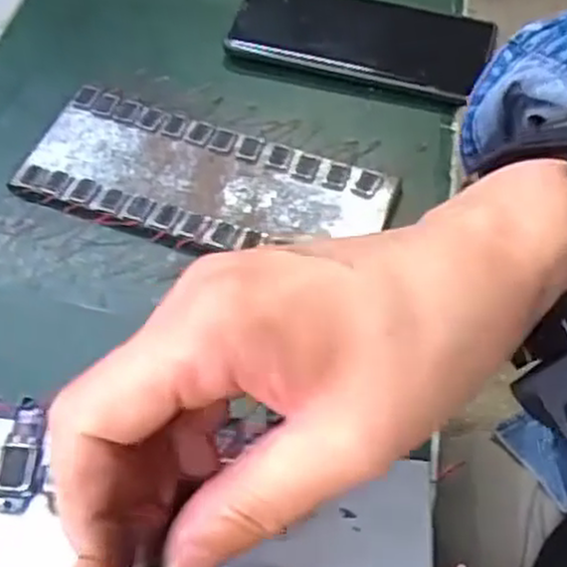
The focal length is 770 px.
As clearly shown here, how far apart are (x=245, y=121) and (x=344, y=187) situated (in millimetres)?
79

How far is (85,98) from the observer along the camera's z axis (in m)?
0.449

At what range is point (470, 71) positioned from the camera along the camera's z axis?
45.9 cm

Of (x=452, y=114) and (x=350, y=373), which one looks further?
(x=452, y=114)

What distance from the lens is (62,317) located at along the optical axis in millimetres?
416

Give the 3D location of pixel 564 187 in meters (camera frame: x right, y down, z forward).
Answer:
(0.082, -0.028, 0.225)

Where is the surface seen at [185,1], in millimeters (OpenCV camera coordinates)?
(-66, -191, 511)

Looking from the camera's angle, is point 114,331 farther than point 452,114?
No

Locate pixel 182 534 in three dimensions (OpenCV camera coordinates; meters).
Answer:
(-0.026, 0.064, 0.198)

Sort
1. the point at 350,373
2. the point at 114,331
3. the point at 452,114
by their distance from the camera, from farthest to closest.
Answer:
the point at 452,114 > the point at 114,331 > the point at 350,373

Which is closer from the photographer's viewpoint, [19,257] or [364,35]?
[19,257]

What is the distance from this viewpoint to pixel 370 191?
415 mm

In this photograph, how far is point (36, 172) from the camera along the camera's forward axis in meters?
0.417

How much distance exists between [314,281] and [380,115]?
290 millimetres

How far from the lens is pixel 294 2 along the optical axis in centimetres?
50.1

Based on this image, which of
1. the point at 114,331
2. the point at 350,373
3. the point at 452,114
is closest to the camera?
the point at 350,373

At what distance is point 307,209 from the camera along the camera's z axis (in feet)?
1.347

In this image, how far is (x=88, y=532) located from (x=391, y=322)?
3.43 inches

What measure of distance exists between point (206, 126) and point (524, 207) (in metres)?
0.256

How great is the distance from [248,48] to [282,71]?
0.084 ft

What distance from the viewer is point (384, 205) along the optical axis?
1.357 ft

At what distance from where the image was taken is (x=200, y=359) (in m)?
0.178

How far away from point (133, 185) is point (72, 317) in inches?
3.13
